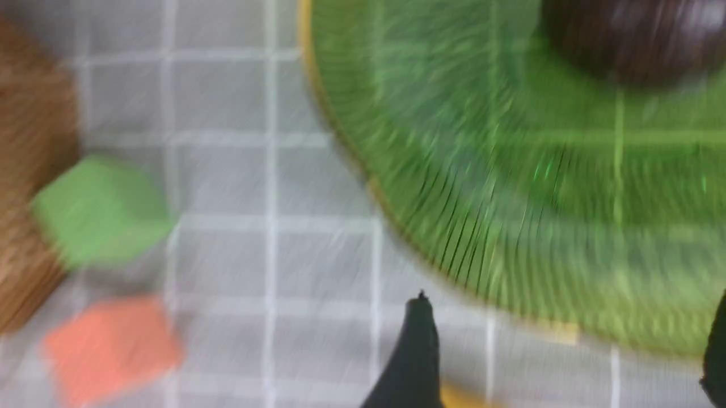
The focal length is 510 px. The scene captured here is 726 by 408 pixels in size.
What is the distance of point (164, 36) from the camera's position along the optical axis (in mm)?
256

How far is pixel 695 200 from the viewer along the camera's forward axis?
0.650ft

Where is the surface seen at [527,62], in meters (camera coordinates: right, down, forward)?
(0.064, -0.063, 0.216)

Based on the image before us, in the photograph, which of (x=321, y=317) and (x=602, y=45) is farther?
(x=321, y=317)

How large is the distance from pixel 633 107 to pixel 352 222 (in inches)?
4.92

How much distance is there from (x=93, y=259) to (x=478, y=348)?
6.65 inches

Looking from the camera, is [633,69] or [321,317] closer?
[633,69]

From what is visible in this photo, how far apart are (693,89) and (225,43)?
0.20m

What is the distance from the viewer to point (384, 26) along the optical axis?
0.22 metres

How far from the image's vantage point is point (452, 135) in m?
0.22

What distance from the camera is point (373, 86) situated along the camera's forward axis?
0.718 ft

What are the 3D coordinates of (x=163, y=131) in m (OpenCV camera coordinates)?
(-0.103, -0.040, 0.254)

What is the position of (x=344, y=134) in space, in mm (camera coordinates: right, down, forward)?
(-11, -31, 199)

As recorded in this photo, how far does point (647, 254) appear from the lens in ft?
0.66

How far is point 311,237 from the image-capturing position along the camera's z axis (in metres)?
0.24

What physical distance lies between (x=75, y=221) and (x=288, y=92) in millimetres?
107

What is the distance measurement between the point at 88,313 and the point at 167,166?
7.7cm

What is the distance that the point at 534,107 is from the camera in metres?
0.21

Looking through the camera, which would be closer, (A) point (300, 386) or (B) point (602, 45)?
(B) point (602, 45)

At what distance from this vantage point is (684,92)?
0.20 meters

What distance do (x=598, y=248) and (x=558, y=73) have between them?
7.3 cm
